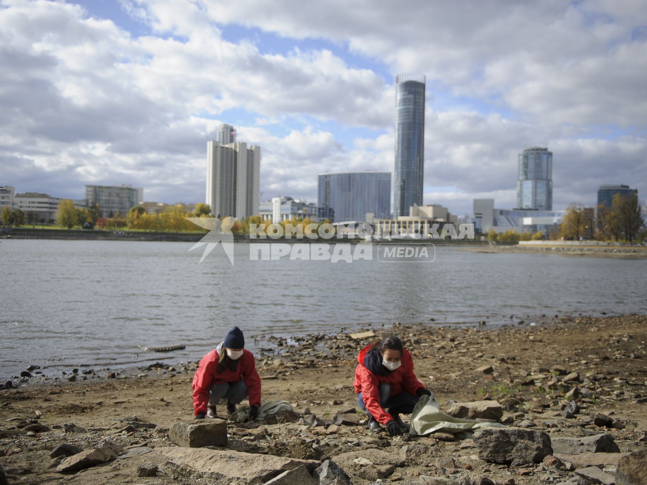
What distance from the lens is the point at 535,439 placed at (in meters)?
4.80

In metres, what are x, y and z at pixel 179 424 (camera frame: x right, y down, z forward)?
(-1.62, 2.04, 5.18)

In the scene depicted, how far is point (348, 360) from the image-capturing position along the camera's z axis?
40.7ft

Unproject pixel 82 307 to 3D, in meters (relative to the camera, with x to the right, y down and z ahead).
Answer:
(-10.63, 2.89, 20.36)

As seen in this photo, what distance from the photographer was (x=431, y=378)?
404 inches

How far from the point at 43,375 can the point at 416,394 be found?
29.4ft

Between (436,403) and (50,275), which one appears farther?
(50,275)

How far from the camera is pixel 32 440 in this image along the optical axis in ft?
18.2

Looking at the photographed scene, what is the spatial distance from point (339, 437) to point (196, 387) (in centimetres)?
221

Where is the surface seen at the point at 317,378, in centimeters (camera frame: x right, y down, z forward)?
(-14, 311, 1053)

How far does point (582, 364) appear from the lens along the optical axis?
1124 centimetres

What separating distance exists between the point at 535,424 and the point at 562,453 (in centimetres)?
136

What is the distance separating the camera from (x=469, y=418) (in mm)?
6283

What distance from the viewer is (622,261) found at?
2938 inches

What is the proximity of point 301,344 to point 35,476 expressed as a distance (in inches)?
417

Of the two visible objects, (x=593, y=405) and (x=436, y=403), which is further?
(x=593, y=405)

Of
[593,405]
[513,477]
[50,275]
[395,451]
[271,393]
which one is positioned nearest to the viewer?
[513,477]

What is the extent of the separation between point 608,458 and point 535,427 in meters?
1.76

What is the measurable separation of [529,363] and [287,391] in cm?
639

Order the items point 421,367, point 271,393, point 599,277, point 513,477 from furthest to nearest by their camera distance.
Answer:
point 599,277, point 421,367, point 271,393, point 513,477

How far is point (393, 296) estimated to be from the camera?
91.2ft

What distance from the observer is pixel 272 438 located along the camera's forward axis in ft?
18.5

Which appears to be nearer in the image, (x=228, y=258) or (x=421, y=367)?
(x=421, y=367)
